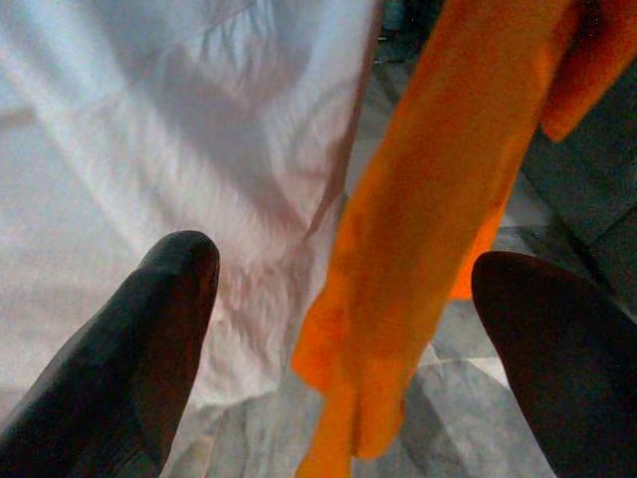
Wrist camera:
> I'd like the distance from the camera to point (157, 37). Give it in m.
0.145 metres.
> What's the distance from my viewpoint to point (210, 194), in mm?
I'd say 196 millimetres.
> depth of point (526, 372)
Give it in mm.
I'd say 79 millimetres.
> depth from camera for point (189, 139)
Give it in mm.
Close to 172 millimetres.
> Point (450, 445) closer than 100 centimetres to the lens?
yes
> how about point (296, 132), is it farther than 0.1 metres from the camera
yes
